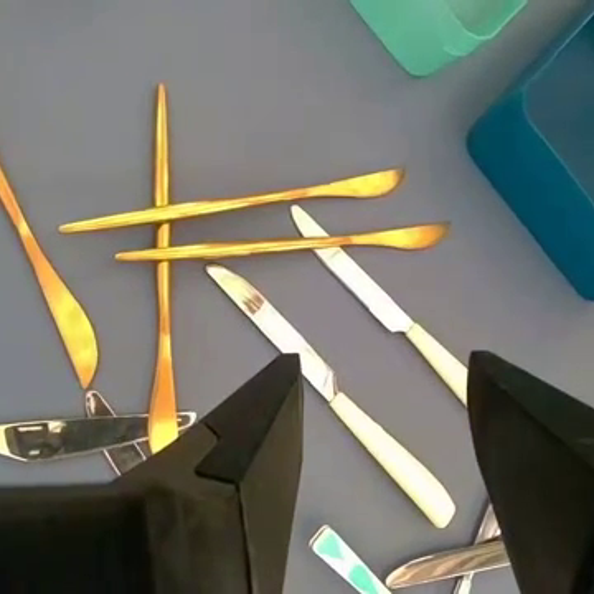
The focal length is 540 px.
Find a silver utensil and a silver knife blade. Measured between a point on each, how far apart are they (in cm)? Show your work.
Silver utensil: pixel (401, 464), depth ≈ 32.8 cm
Silver knife blade: pixel (441, 566), depth ≈ 33.7 cm
Offset in the image plane ≈ 7.3 cm
Depth offset = 33.7 - 32.8 = 0.9 cm
Distance = √(offset in the image plane² + depth offset²) = √(7.3² + 0.9²) = 7.4 cm
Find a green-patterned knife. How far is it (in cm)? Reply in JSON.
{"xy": [327, 545], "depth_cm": 31.0}
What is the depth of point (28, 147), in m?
0.277
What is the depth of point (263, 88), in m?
0.332
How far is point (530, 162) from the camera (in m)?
0.346
